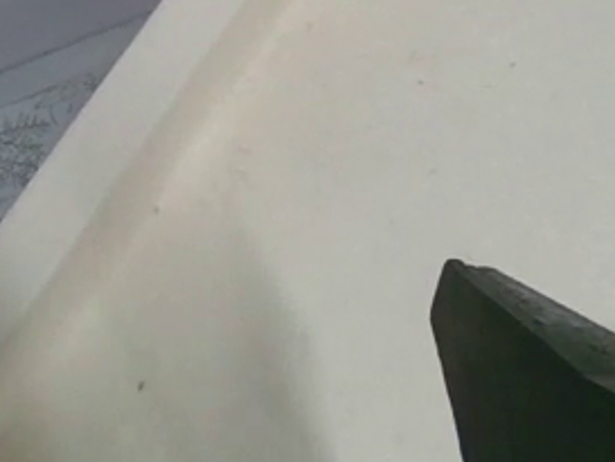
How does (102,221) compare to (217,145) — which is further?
(217,145)

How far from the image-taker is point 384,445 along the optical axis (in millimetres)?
213

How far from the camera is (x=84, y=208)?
0.192 metres

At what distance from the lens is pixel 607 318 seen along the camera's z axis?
0.754 ft

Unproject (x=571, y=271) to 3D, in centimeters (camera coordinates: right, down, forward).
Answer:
(5.9, 0.9, 23.3)

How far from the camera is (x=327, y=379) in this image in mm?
217

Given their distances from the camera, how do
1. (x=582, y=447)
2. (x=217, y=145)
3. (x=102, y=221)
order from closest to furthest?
(x=582, y=447) < (x=102, y=221) < (x=217, y=145)

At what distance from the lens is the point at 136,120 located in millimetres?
199

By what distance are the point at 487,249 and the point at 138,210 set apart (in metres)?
0.081

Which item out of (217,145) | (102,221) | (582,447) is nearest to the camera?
(582,447)

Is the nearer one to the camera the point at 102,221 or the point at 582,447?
the point at 582,447

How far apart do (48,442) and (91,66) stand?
1.097 ft

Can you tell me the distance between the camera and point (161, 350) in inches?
8.49

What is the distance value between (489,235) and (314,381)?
0.179 ft

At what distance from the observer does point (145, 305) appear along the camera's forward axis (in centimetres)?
21.8

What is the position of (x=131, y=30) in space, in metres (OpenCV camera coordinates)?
(-0.097, -0.110, 0.518)

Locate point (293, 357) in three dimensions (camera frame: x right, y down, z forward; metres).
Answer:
(-0.004, 0.028, 0.218)

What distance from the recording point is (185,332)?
0.218 meters

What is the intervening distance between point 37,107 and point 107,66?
44mm

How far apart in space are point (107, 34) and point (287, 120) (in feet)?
1.006

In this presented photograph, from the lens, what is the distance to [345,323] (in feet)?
0.727

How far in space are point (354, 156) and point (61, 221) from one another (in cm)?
7.7

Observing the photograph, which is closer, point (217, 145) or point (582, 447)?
point (582, 447)
